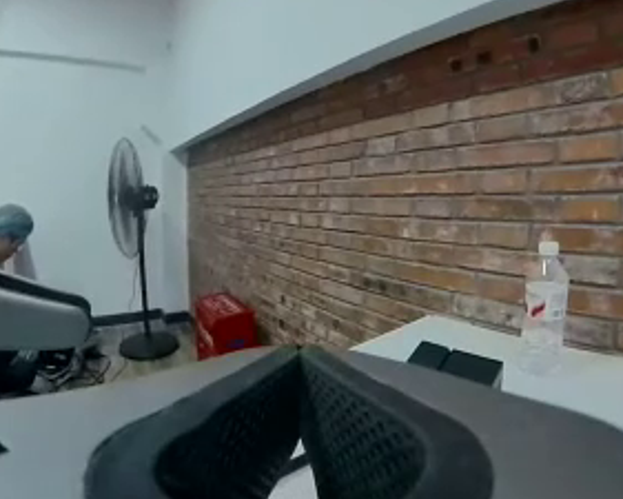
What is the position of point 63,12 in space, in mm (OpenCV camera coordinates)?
(-2006, -1806, 1844)

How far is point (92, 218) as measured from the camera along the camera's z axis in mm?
2311

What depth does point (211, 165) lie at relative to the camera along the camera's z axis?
2.108m

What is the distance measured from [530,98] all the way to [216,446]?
31.16 inches

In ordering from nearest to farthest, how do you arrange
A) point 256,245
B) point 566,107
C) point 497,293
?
point 566,107
point 497,293
point 256,245

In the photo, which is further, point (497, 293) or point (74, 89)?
point (74, 89)

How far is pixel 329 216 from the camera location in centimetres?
117.7

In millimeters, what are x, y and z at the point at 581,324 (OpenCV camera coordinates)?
(532, 170, 575)

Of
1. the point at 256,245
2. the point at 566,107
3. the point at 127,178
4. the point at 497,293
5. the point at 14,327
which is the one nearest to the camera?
the point at 14,327

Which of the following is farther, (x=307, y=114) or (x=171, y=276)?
(x=171, y=276)

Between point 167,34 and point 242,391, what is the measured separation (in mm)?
3207

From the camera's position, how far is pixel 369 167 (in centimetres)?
99.9

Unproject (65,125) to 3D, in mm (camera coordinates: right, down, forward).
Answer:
(-1892, -879, 2072)

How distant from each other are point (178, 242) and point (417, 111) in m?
2.335

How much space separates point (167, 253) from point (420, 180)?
2.338m

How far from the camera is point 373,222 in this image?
1.009 meters

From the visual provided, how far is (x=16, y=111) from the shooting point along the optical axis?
6.022 feet

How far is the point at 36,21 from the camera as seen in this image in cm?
174.6

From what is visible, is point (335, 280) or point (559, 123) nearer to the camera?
point (559, 123)

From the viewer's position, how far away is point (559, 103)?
54.6 centimetres

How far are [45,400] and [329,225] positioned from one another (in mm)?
1126

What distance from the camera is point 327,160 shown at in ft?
3.799

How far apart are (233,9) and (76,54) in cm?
164.2
